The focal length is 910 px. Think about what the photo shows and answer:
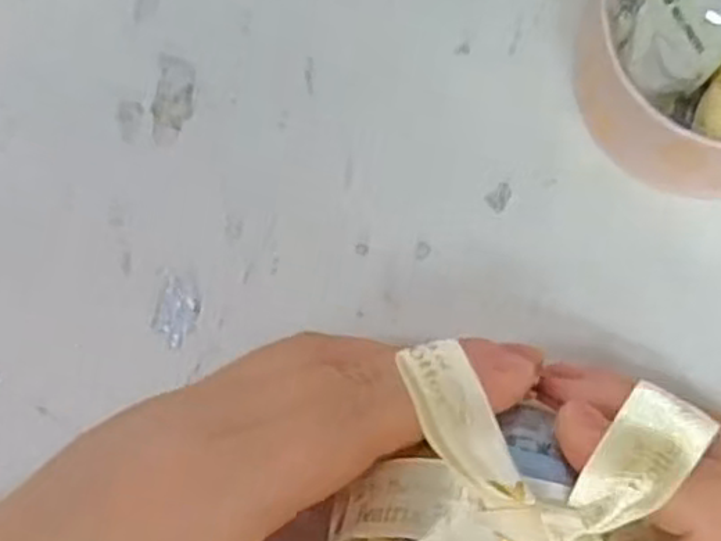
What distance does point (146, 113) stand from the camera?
0.304 metres

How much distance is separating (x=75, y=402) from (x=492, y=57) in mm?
166

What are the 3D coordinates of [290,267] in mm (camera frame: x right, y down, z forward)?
(-20, 0, 291)

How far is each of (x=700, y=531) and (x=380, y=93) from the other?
0.177 metres

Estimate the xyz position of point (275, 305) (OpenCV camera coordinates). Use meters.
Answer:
(-0.024, 0.012, 0.288)

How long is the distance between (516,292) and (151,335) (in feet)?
0.361

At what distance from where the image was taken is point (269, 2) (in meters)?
0.313

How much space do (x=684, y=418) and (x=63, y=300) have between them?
189 millimetres

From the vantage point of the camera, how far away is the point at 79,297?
291 millimetres

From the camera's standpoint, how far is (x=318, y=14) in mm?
312

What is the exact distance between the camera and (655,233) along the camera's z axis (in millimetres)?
287

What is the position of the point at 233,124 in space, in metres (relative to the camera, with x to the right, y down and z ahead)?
(-0.036, -0.043, 0.302)

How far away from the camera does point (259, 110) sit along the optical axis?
30.2 cm

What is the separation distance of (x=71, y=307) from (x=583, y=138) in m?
0.164

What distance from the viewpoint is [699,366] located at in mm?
279

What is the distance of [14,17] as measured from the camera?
1.034 ft

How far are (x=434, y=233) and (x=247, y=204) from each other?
0.185 ft

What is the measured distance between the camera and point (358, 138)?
29.9 centimetres
